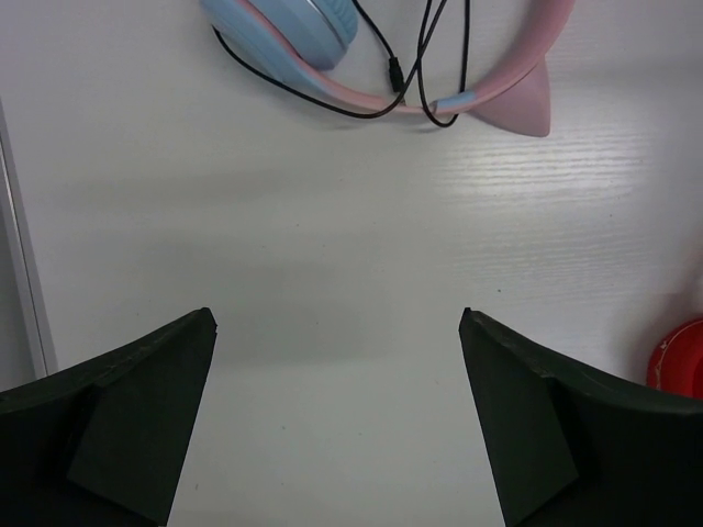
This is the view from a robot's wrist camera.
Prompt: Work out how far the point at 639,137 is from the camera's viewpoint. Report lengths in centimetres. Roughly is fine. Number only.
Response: 27

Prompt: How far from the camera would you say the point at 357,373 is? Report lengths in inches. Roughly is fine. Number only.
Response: 12

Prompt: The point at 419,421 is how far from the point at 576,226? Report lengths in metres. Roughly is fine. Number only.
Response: 0.17

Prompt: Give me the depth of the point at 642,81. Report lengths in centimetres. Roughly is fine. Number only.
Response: 26

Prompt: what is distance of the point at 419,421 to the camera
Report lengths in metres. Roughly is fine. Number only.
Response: 0.31

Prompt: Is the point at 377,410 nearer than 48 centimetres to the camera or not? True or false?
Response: True

